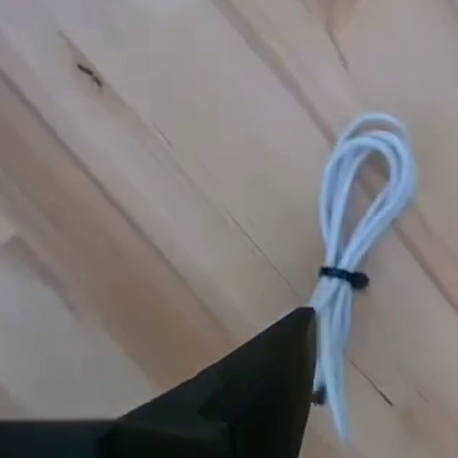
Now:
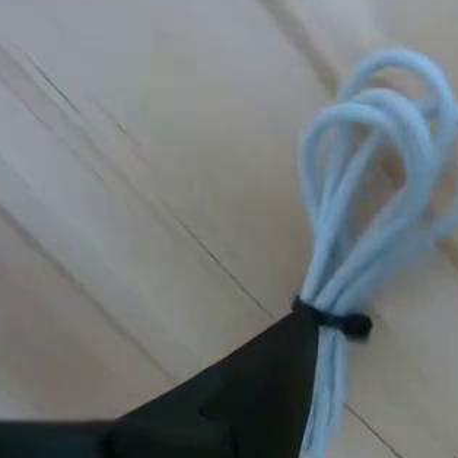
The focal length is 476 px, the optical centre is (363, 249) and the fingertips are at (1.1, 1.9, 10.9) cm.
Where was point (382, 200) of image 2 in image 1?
[363, 202]
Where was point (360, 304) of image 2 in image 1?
[357, 267]
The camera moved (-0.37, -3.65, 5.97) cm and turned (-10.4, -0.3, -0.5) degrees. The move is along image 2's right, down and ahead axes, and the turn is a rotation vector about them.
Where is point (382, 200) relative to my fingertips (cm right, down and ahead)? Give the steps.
Same point in image 1: (363, 202)
Lens distortion: small
Without the rotation = (363, 202) rotated by (10.4, 0.3, 0.5) degrees = (366, 112)
Shift in y = 112 - 200 = -88 px
Pixels from centre = 112 - 249 = -137 px
Depth = (focal length * move down - pixels from centre * move ahead) / shift = (476 * (-3.65) - (-137) * 5.97) / (-88) = (-1737.4 - (-817.89)) / (-88) = -919.51 / (-88) = 10.4 cm
Right of the camera = (x - centre x) * depth / focal length = (382 - 363) * 10.4 / 476 = 0.4 cm
Down from the camera = (y - centre y) * depth / focal length = (200 - 249) * 10.4 / 476 = -1.1 cm
Offset = (right, down, depth) - fingertips = (0.4, -1.1, 10.4) - (1.1, 1.9, 10.9) = (-0.7, -3.0, -0.5) cm
Between the fingers? no
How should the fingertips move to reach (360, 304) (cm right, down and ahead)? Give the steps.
Same point in image 1: (357, 267)
Lens distortion: small
Without the rotation = (357, 267) rotated by (10.4, 0.3, 0.5) degrees = (360, 180)
Shift in y = 180 - 304 = -124 px
Pixels from centre = 180 - 249 = -69 px
Depth = (focal length * move down - pixels from centre * move ahead) / shift = (476 * (-3.65) - (-69) * 5.97) / (-124) = (-1737.4 - (-411.93)) / (-124) = -1325.47 / (-124) = 10.7 cm
Right of the camera = (x - centre x) * depth / focal length = (360 - 363) * 10.7 / 476 = -0.1 cm
Down from the camera = (y - centre y) * depth / focal length = (304 - 249) * 10.7 / 476 = 1.2 cm
Offset = (right, down, depth) - fingertips = (-0.1, 1.2, 10.7) - (1.1, 1.9, 10.9) = (-1.2, -0.7, -0.2) cm
Between the fingers? yes
